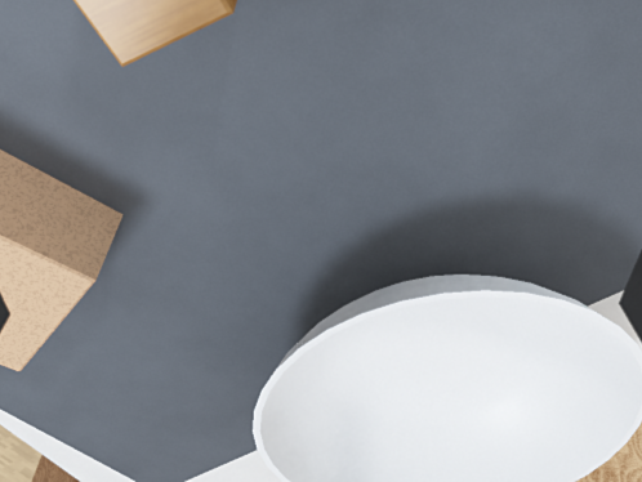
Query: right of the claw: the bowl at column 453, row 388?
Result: Yes.
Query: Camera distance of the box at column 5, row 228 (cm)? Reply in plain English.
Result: The box at column 5, row 228 is at a depth of 18.5 centimeters.
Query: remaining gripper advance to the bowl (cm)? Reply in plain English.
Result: Depth-wise, along the approach, the bowl lies in front of the fingers by 10.4 centimeters.
